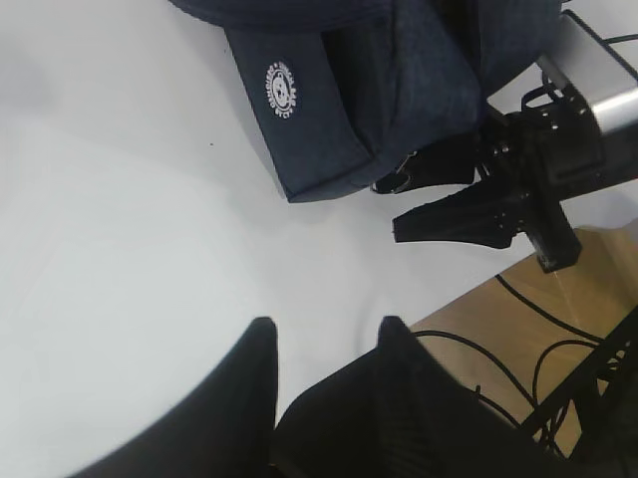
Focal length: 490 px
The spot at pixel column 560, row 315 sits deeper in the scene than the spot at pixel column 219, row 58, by 89 cm.
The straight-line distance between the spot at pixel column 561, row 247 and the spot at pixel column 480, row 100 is 10 cm.
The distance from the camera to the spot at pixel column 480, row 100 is 24 cm.
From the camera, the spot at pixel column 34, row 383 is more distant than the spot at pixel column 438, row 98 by 6 cm.
